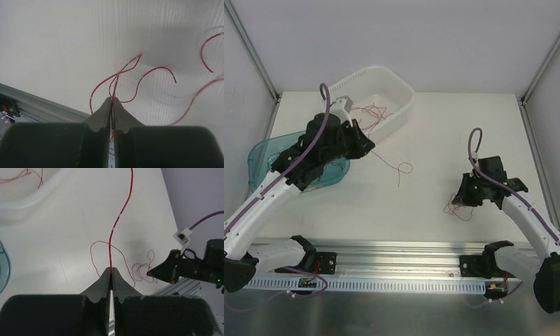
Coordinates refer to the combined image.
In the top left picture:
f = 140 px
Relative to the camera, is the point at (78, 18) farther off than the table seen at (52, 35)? no
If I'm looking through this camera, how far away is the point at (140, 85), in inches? Depth: 8.1 inches.
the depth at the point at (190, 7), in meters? It's roughly 0.141 meters from the lens.
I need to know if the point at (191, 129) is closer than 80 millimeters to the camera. yes
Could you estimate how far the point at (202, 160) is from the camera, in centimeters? Roughly 2.8 centimeters from the viewpoint.
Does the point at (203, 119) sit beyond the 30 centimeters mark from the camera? no
